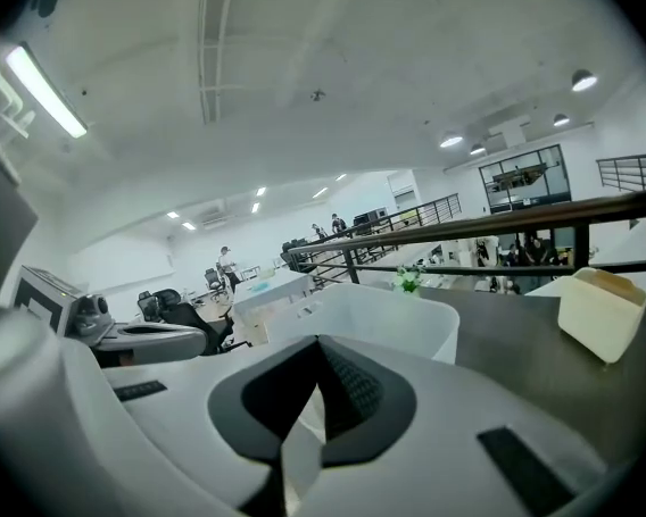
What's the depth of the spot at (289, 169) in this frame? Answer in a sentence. From where the picture was taken, the spot at (289, 169) is about 2.50 metres away.
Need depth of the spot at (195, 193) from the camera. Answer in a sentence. By my estimate, the spot at (195, 193) is 1.99 metres from the camera.
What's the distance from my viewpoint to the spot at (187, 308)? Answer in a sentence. The range from the camera to the spot at (187, 308) is 1.28 metres.
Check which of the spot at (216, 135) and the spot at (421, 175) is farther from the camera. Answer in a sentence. Of the spot at (216, 135) and the spot at (421, 175), the one with the larger depth is the spot at (421, 175).
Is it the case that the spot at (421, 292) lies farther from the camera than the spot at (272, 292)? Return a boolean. false
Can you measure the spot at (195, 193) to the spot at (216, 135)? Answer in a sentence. A straight line from the spot at (195, 193) to the spot at (216, 135) would be 0.89 metres long.
